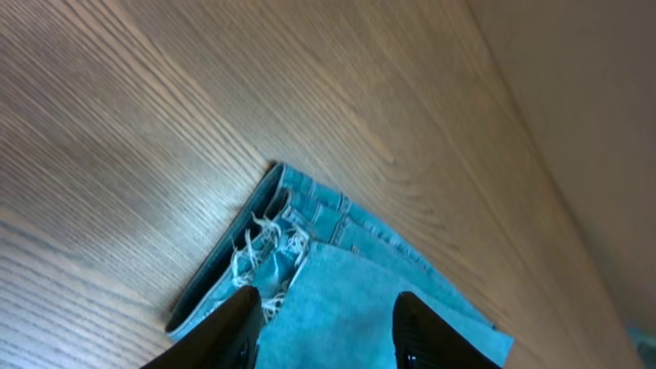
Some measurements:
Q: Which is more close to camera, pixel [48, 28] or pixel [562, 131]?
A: Pixel [48, 28] is in front.
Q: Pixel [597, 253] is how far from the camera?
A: It's roughly 71.2 centimeters from the lens.
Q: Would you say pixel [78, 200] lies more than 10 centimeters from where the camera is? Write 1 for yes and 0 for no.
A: 1
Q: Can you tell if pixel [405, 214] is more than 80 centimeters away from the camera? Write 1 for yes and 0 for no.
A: 0
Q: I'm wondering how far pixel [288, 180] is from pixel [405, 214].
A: Best guess: 17.5 centimeters.
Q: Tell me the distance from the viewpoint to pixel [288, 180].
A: Maybe 33.4 centimeters.
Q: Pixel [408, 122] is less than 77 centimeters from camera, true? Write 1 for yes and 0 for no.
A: 1
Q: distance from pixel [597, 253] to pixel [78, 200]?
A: It's about 90.8 centimeters.
